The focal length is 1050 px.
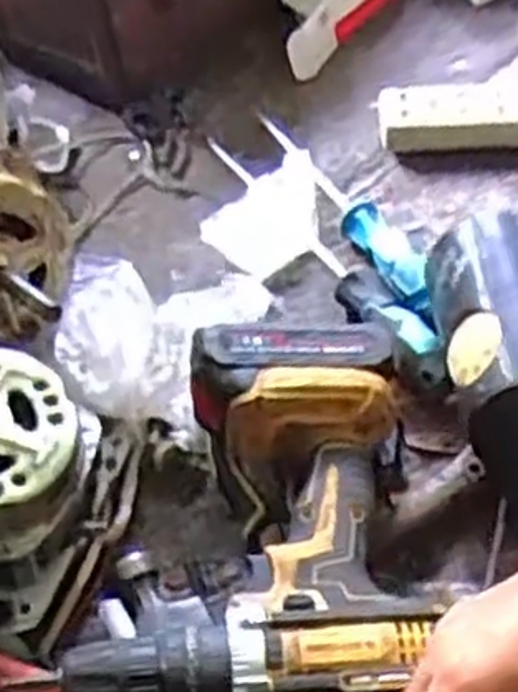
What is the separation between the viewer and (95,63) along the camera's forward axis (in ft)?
2.81

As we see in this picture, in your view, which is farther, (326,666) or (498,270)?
(498,270)

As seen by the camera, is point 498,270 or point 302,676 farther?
point 498,270

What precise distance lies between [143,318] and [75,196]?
0.507 ft

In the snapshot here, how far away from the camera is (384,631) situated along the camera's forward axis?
1.652 feet

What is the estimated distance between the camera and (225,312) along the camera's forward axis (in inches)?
28.26

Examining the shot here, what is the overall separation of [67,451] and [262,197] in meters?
0.29

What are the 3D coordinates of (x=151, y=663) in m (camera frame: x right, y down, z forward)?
(-0.053, 0.153, 0.496)

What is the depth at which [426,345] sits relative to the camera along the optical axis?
67.5 cm

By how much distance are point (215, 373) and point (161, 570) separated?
134 millimetres

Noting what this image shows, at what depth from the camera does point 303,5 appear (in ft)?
2.97

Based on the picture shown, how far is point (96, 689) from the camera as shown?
488 mm

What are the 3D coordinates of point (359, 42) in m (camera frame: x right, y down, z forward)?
(0.082, -0.238, 0.883)

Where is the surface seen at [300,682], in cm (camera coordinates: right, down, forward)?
(1.9, 16.2, 48.8)

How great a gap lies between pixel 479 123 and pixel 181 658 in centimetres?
47.6

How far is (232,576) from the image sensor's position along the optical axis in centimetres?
62.0

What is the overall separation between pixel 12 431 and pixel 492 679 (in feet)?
1.00

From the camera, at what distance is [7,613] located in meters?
0.58

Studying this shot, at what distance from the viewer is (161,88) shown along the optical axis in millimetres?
874

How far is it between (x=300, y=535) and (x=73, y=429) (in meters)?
0.14

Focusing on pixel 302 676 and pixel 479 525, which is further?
pixel 479 525
